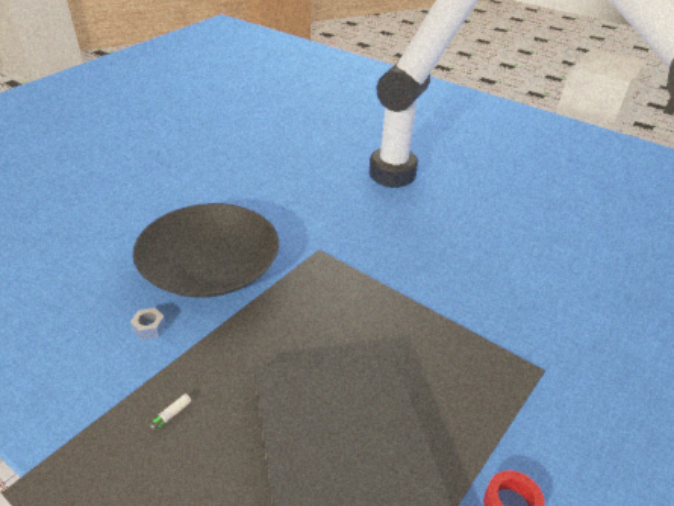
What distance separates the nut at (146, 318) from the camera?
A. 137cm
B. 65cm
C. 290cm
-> B
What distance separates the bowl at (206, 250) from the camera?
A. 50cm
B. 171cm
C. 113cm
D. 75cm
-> D
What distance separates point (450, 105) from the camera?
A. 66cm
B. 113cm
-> B
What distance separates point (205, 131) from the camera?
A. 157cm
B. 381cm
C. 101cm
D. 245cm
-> C
